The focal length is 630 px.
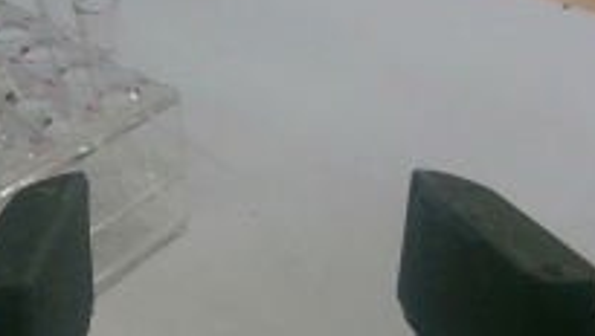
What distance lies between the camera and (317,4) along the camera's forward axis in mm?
441

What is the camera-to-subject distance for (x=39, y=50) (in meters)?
0.248

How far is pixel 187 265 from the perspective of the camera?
0.260 m

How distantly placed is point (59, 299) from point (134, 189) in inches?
6.63

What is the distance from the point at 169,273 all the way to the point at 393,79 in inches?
7.34

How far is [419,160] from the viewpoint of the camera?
0.323 meters

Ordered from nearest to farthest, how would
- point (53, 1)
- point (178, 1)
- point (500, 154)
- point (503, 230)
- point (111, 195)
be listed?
point (503, 230) → point (53, 1) → point (111, 195) → point (500, 154) → point (178, 1)

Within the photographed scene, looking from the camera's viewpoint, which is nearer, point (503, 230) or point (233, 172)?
point (503, 230)

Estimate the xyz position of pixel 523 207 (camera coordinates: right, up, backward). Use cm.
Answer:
(10.1, -1.9, -30.3)

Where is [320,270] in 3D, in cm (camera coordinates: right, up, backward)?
(0.9, -4.3, -26.4)

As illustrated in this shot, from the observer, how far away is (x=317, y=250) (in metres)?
0.272

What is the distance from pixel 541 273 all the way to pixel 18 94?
20.4 cm

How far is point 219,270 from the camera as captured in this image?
0.259 meters

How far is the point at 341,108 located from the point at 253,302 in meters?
0.140

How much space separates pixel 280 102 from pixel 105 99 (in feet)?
0.467

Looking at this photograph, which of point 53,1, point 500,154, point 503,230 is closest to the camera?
point 503,230

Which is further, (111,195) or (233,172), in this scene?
(233,172)

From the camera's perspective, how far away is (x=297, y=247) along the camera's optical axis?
272 millimetres

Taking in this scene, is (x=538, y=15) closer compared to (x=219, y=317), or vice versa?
(x=219, y=317)

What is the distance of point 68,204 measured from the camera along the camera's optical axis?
0.292 ft

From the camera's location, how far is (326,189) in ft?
0.992

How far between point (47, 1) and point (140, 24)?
199 mm

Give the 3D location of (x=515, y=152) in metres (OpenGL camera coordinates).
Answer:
(0.106, 0.007, -0.334)
